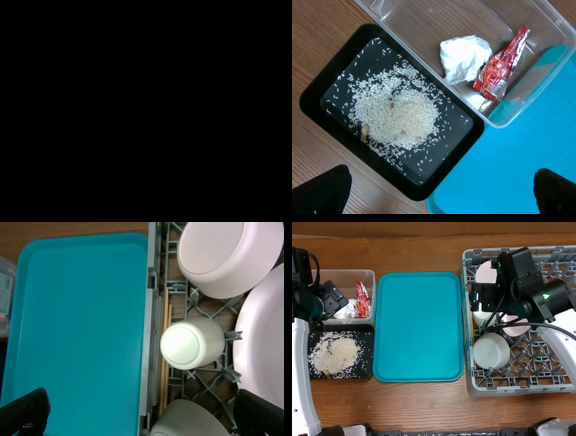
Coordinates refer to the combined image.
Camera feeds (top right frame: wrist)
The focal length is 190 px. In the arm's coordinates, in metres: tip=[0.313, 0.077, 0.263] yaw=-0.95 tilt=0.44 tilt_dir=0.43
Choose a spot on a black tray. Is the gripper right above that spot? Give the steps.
Black tray: at (312, 102)
Where the gripper would land: (430, 122)
Gap right in the image ≈ -0.206 m
Gap up in the image ≈ 0.035 m
Image right, in the arm's axes = (cos(yaw), sin(yaw)) = (cos(-0.95), sin(-0.95)) = (0.582, -0.813)
Image up, in the arm's axes = (-sin(yaw), cos(yaw)) = (0.813, 0.582)
Move = gap right * image right + gap up * image up = -0.206 * (0.582, -0.813) + 0.035 * (0.813, 0.582) = (-0.091, 0.188) m
Target = tip + move = (0.313, 0.077) + (-0.091, 0.188) = (0.222, 0.265) m
Length of the move = sqrt((-0.091)^2 + 0.188^2) = 0.209 m
Lined up (within 0.02 m)? 0.209 >= 0.02, so no
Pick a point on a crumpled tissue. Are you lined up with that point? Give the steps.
Crumpled tissue: at (461, 56)
Where the gripper would land: (430, 122)
Gap right in the image ≈ 0.050 m
Gap up in the image ≈ 0.113 m
Image right, in the arm's axes = (cos(yaw), sin(yaw)) = (cos(-0.95), sin(-0.95)) = (0.582, -0.813)
Image up, in the arm's axes = (-sin(yaw), cos(yaw)) = (0.813, 0.582)
Move = gap right * image right + gap up * image up = 0.050 * (0.582, -0.813) + 0.113 * (0.813, 0.582) = (0.121, 0.025) m
Target = tip + move = (0.313, 0.077) + (0.121, 0.025) = (0.434, 0.102) m
Length of the move = sqrt(0.121^2 + 0.025^2) = 0.124 m
Lined up (within 0.02 m)? 0.124 >= 0.02, so no
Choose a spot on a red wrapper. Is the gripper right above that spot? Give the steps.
Red wrapper: at (503, 62)
Where the gripper would land: (430, 122)
Gap right in the image ≈ 0.125 m
Gap up in the image ≈ 0.106 m
Image right, in the arm's axes = (cos(yaw), sin(yaw)) = (cos(-0.95), sin(-0.95)) = (0.582, -0.813)
Image up, in the arm's axes = (-sin(yaw), cos(yaw)) = (0.813, 0.582)
Move = gap right * image right + gap up * image up = 0.125 * (0.582, -0.813) + 0.106 * (0.813, 0.582) = (0.159, -0.040) m
Target = tip + move = (0.313, 0.077) + (0.159, -0.040) = (0.472, 0.037) m
Length of the move = sqrt(0.159^2 + (-0.040)^2) = 0.164 m
Lined up (within 0.02 m)? 0.164 >= 0.02, so no
